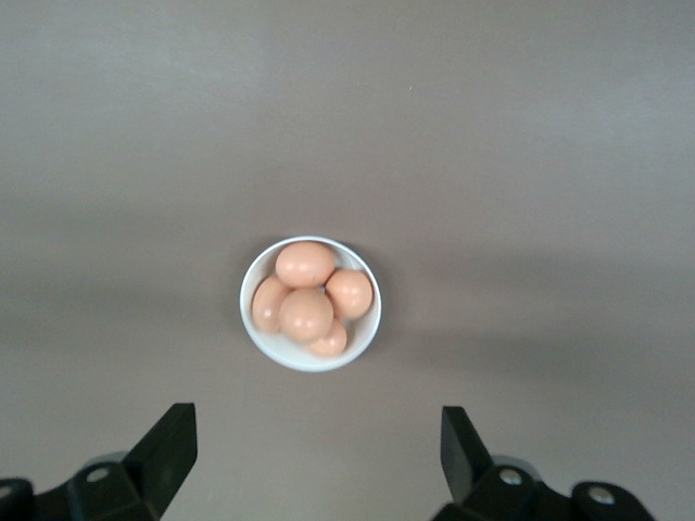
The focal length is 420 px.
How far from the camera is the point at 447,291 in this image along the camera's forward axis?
15.53 inches

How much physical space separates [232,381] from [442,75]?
351 mm

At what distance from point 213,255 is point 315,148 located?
14.0 centimetres

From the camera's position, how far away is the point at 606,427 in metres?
0.42

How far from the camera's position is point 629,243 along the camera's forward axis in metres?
0.37

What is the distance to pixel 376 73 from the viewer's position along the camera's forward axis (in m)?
0.35

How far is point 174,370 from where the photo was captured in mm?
431

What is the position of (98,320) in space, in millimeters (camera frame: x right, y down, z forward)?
(-255, 59, 422)

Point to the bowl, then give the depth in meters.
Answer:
(311,304), 0.335 meters

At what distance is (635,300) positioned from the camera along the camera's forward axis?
15.23 inches

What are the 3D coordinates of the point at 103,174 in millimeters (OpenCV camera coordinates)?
(-227, -81, 384)

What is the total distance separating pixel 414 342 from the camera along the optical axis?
409 millimetres

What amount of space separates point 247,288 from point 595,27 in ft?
1.17

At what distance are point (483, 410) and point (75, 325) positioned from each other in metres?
0.42

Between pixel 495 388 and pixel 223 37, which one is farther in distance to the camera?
pixel 495 388

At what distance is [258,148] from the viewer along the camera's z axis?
371mm

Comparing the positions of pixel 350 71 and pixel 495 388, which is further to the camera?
pixel 495 388
